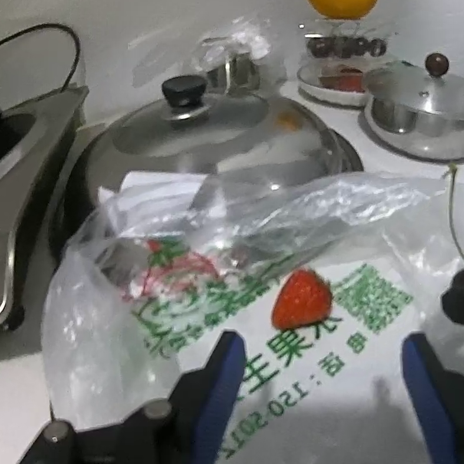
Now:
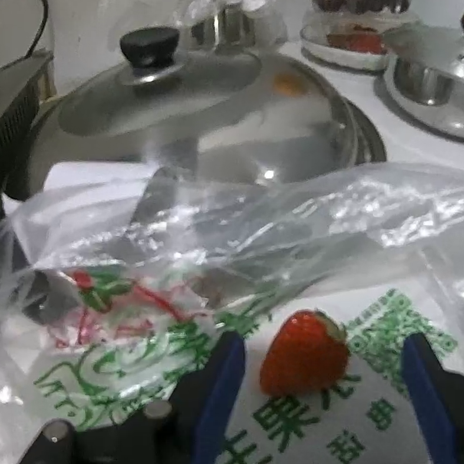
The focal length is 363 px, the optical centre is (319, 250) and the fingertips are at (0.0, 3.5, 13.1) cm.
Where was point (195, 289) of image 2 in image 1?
[229, 255]
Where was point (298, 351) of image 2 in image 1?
[297, 302]
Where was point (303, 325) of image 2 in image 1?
[300, 285]
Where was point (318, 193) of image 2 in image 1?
[311, 193]
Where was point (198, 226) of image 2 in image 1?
[234, 212]
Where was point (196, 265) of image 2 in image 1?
[230, 238]
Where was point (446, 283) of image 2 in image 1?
[405, 258]
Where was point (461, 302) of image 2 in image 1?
[416, 270]
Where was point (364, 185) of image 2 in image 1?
[346, 192]
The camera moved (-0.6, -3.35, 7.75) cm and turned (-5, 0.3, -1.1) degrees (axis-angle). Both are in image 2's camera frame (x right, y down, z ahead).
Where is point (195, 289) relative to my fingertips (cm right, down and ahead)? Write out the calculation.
Same point in image 1: (229, 255)
Lens distortion: small
Without the rotation = (229, 255) rotated by (5, -0.3, 1.1) degrees = (227, 222)
Shift in y = 222 − 289 = -67 px
Pixels from centre = 222 − 250 = -28 px
Depth = (focal length × move down − pixels from centre × move ahead) ÷ shift = (363 × (-3.35) − (-28) × 7.75) ÷ (-67) = (-1216.05 − (-217)) ÷ (-67) = -999.05 ÷ (-67) = 14.9 cm
Right of the camera ≈ -5.4 cm
Down from the camera ≈ 1.7 cm
Offset = (right, down, depth) − fingertips = (-5.4, 1.7, 14.9) − (0.0, 3.5, 13.1) = (-5.4, -1.8, 1.8) cm
Would the fingertips close on that exact spot? no
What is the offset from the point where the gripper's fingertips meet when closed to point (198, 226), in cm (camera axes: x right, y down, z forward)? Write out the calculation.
Same point in image 1: (234, 212)
Lens distortion: small
Without the rotation = (234, 212) rotated by (5, -0.3, 1.1) degrees = (232, 178)
Shift in y = 178 − 226 = -48 px
Pixels from centre = 178 − 250 = -72 px
Depth = (focal length × move down − pixels from centre × move ahead) ÷ shift = (363 × (-3.35) − (-72) × 7.75) ÷ (-48) = (-1216.05 − (-558)) ÷ (-48) = -658.05 ÷ (-48) = 13.7 cm
Right of the camera ≈ -4.8 cm
Down from the camera ≈ -1.0 cm
Offset = (right, down, depth) − fingertips = (-4.8, -1.0, 13.7) − (0.0, 3.5, 13.1) = (-4.8, -4.5, 0.6) cm
Would the fingertips close on that exact spot? no
